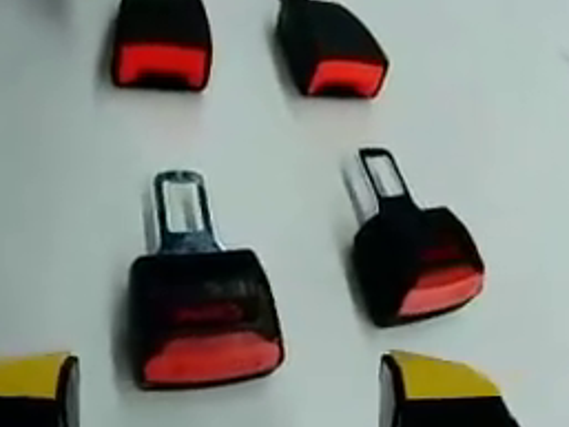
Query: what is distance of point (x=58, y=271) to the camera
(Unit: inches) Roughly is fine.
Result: ~7 inches
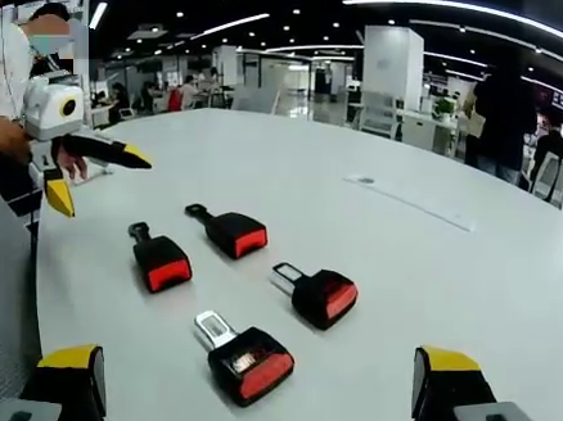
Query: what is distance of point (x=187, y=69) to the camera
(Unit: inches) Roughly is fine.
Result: ~244 inches
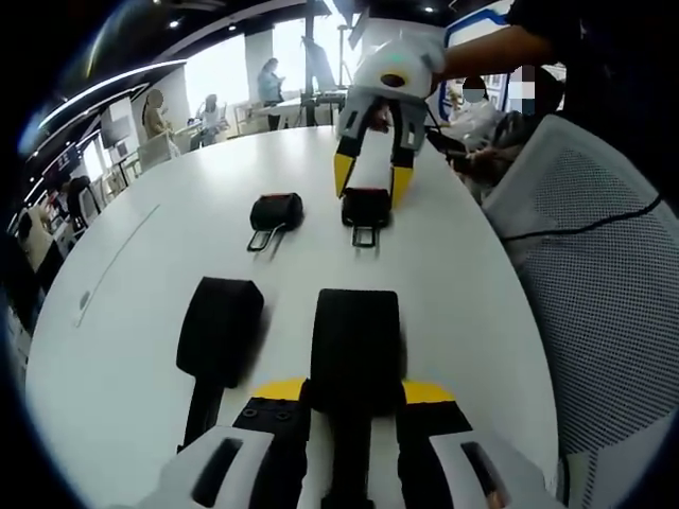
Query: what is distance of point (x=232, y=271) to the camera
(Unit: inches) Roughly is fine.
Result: ~7 inches
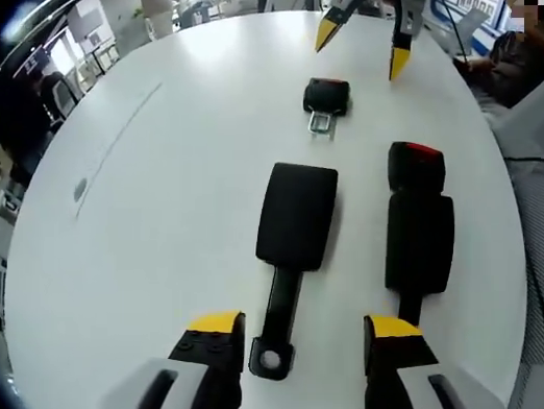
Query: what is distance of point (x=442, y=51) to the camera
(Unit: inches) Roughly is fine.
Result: ~12 inches
